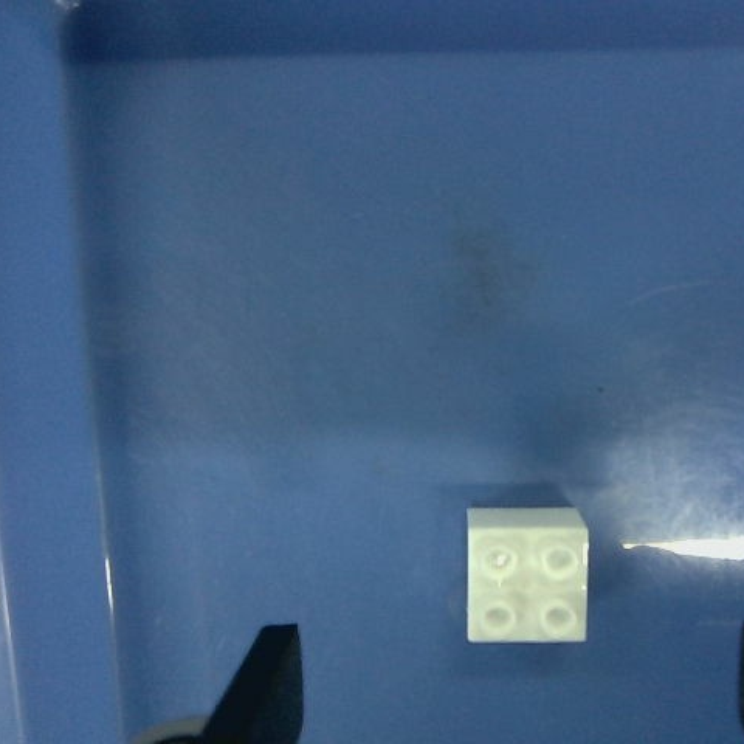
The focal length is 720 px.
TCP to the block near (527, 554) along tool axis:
0.040 metres
